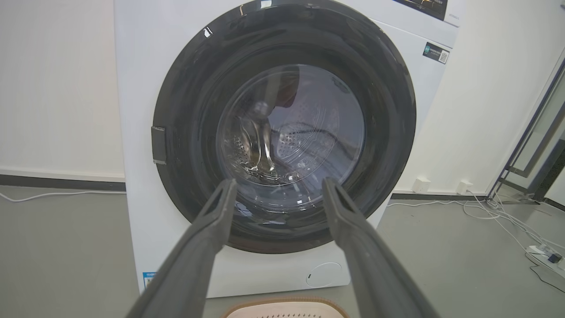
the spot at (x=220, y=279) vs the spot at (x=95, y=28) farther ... the spot at (x=95, y=28)
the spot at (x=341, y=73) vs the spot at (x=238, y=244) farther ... the spot at (x=238, y=244)
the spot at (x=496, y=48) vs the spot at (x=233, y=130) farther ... the spot at (x=496, y=48)
